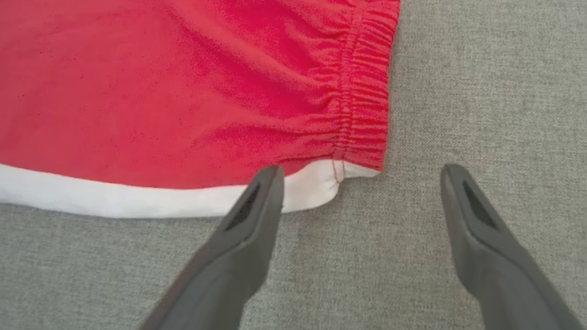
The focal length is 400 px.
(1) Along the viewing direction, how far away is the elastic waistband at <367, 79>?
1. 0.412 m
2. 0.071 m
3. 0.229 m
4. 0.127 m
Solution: 4. 0.127 m
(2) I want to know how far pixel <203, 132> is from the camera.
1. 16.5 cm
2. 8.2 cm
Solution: 1. 16.5 cm
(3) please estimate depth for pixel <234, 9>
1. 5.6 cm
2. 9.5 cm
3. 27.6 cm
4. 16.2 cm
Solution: 4. 16.2 cm
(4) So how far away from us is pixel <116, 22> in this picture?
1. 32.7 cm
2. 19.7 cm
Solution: 2. 19.7 cm
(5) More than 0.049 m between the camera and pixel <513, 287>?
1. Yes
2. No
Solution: 1. Yes
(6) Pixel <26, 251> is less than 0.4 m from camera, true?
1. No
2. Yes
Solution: 2. Yes
